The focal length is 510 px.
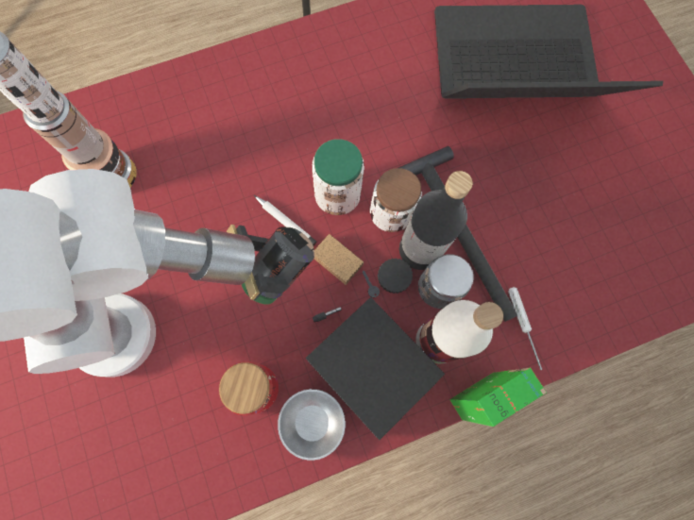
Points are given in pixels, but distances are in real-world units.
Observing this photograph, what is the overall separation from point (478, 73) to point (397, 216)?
0.38 meters

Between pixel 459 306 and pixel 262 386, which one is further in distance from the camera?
pixel 262 386

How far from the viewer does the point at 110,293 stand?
0.58 meters

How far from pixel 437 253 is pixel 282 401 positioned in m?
0.35

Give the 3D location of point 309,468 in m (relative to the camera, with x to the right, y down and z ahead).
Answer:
(-0.061, 0.336, 0.816)

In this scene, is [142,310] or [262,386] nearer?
[262,386]

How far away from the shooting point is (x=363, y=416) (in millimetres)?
743

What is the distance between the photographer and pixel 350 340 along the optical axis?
771 millimetres

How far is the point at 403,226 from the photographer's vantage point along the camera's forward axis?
90.2 cm

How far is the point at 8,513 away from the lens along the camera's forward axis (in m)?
0.79

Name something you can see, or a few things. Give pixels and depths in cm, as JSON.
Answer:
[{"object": "bottle", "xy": [435, 222], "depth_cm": 70.2}, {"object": "box", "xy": [375, 367], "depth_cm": 76.1}, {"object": "bowl", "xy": [311, 425], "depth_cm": 82.9}]

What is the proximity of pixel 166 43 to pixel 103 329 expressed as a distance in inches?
59.74

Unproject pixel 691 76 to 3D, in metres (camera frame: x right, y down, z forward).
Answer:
(0.689, -0.366, 1.020)

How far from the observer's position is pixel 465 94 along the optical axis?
0.93 meters

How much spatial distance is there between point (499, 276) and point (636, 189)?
0.32m

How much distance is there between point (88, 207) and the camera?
0.52 metres

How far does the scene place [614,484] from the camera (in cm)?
151.4

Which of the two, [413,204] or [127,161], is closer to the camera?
[413,204]
